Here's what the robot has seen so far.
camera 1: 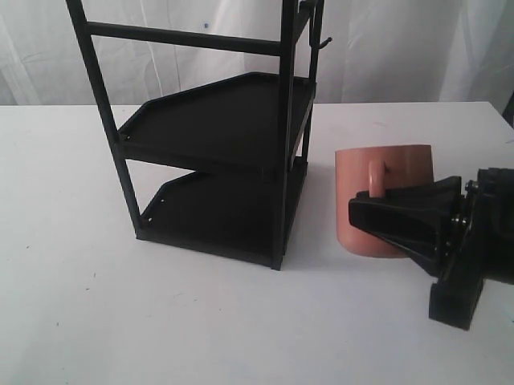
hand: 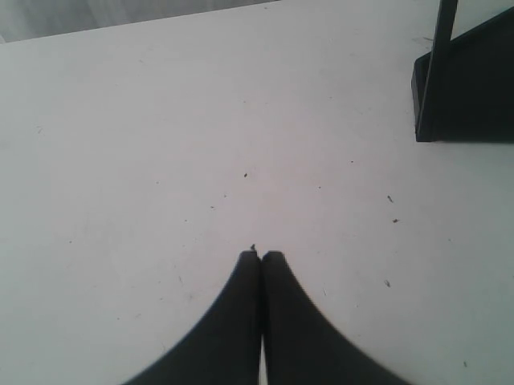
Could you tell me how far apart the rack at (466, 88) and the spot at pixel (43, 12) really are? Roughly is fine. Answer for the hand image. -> About 28 inches, straight-line.
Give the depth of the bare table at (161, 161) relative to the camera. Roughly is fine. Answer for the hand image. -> Around 16 inches.
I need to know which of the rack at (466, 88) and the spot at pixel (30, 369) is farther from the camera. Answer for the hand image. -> That's the rack at (466, 88).
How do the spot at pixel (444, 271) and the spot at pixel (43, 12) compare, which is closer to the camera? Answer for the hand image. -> Closer: the spot at pixel (444, 271)
